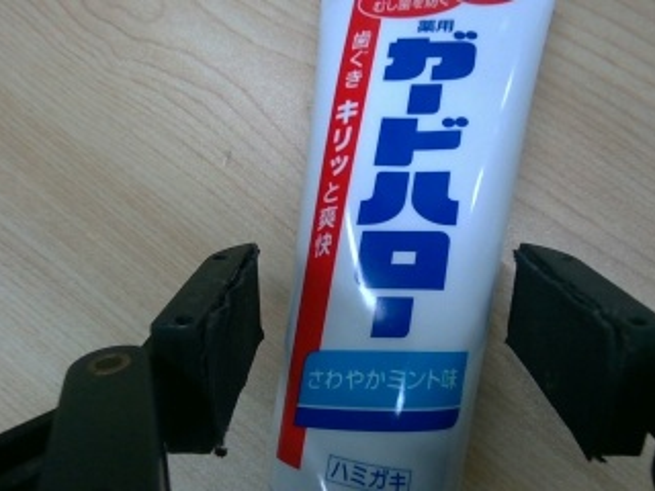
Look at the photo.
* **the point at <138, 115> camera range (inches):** 5.1
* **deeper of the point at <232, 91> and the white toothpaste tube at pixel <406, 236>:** point at <232, 91>
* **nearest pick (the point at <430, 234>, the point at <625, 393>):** point at <625, 393>
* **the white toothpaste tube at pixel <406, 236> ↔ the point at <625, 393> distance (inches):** 1.8
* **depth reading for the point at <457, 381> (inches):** 3.3
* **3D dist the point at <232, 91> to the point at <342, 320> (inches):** 3.0
